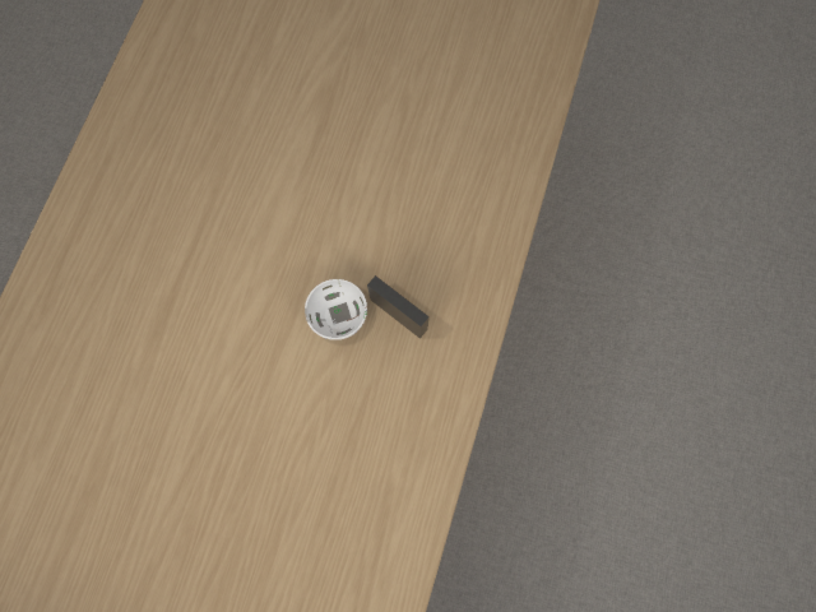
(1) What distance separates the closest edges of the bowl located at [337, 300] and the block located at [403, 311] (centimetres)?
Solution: 0.9 centimeters
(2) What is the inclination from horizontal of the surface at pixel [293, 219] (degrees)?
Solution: 0 degrees
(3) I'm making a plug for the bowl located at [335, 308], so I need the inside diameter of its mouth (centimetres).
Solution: 9.7 centimeters
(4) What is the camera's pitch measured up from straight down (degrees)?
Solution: 15 degrees
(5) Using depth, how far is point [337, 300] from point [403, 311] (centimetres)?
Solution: 15.0 centimeters
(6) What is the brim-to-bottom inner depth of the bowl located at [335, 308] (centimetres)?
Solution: 4.4 centimeters
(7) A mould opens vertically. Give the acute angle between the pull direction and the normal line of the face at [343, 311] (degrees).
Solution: 2 degrees
